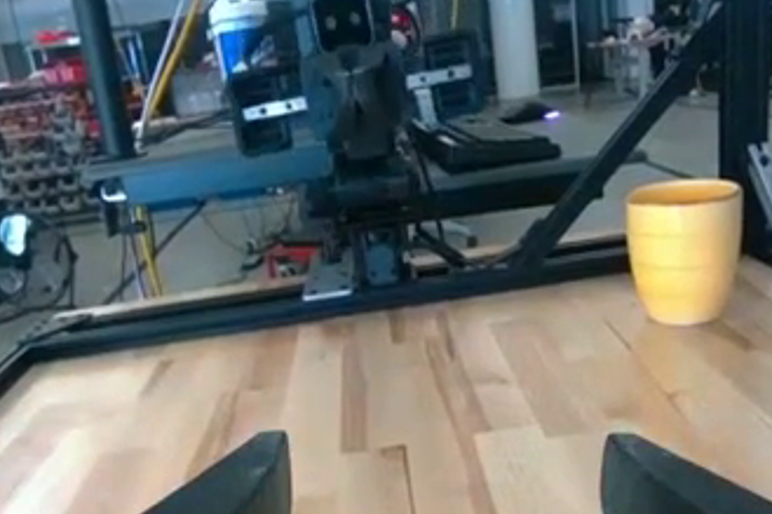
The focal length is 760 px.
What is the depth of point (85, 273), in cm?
330.1
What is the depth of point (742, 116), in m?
0.733
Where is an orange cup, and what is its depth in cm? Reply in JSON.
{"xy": [684, 224], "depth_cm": 59.4}
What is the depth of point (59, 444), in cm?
57.8
